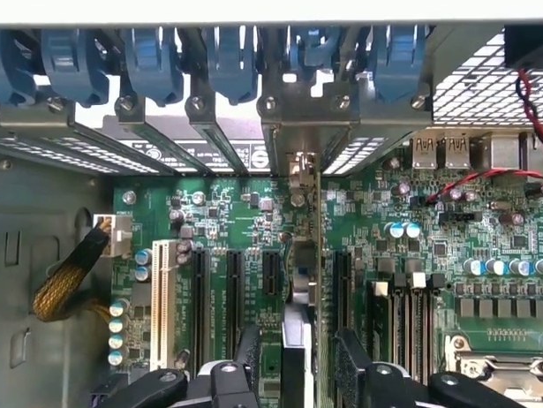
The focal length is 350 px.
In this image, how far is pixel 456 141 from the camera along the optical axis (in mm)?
188

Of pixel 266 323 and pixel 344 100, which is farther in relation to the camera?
pixel 266 323

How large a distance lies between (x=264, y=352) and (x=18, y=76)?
0.17 metres

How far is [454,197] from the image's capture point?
192 mm

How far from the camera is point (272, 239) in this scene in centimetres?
20.5

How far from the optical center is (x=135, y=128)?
104 millimetres

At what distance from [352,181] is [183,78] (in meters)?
0.13

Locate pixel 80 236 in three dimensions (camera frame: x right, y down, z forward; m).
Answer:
(-0.105, 0.018, 0.189)

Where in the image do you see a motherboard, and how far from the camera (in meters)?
(412, 256), 0.202 meters

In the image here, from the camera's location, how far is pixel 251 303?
203mm

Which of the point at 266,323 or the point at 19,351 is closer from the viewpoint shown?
the point at 19,351

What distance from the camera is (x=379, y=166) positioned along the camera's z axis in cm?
20.5

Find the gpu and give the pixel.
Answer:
[298,345]

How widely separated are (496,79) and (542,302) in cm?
14.5

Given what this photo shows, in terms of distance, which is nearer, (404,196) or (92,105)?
(92,105)

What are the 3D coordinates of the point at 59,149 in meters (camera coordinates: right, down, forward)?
(-0.081, -0.021, 0.132)

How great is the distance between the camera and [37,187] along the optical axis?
155mm

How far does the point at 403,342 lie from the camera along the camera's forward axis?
0.643 feet

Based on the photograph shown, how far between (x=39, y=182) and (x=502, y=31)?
0.591 ft
